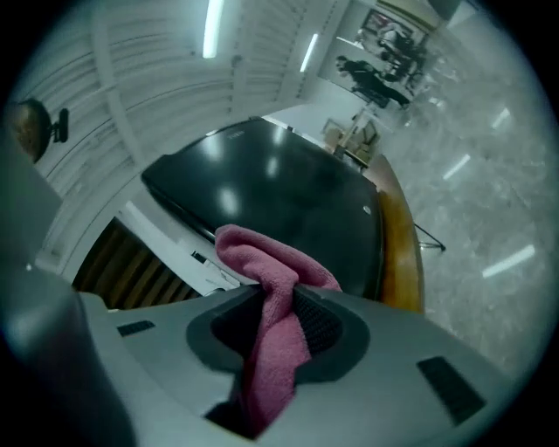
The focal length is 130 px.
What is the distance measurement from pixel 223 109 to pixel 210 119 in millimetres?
360

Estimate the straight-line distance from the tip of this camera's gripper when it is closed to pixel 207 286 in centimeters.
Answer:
132.5

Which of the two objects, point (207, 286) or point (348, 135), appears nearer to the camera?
point (207, 286)

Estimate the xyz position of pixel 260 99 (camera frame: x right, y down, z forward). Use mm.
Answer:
(-453, -3040, 2580)

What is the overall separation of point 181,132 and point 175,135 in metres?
0.120

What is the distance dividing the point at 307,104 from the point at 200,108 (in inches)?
175.19

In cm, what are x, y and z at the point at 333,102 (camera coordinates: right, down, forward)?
(199.7, -436.0, 367.9)

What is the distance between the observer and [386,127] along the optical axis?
5.984 ft

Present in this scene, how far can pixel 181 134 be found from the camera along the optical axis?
1.467 m

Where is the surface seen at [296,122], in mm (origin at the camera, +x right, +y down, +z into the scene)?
(751, -4192, 4843)

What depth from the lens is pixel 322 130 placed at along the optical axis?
4.662 metres

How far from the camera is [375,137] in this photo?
8.522ft

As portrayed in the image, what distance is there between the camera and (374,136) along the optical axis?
2.605 m

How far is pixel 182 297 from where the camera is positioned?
1991 mm

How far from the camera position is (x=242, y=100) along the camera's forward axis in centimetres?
203.9

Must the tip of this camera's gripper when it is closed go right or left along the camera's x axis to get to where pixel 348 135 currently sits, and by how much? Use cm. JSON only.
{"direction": "right", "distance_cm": 149.1}

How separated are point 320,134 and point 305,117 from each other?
0.947 metres

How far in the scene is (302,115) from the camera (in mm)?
4517

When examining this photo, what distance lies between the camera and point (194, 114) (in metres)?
1.524

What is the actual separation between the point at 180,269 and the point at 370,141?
4.438m

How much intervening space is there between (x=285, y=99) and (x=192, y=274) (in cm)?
518.1
